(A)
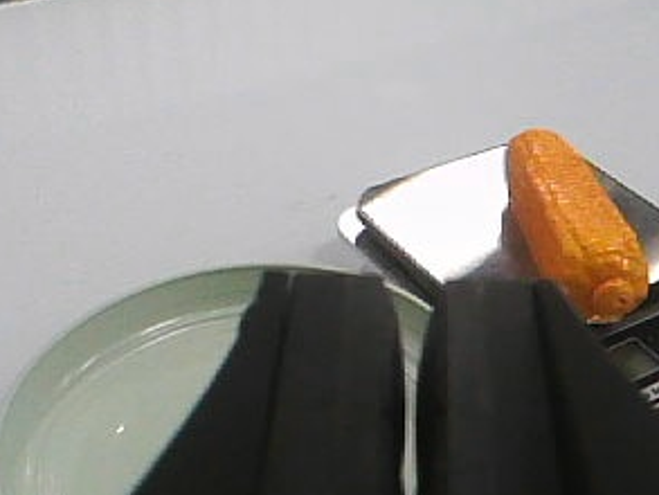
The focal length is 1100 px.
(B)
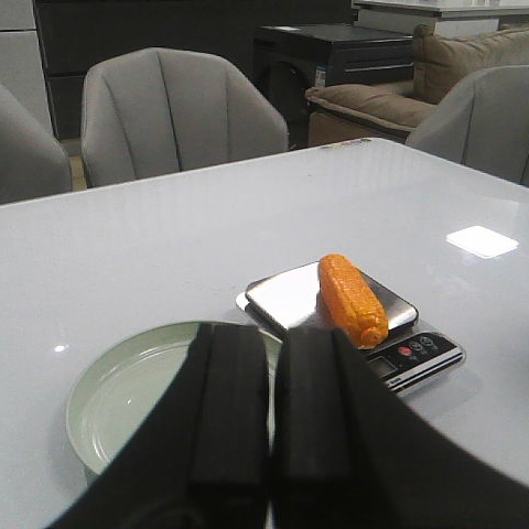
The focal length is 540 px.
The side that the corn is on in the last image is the right.
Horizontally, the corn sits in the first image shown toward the right.
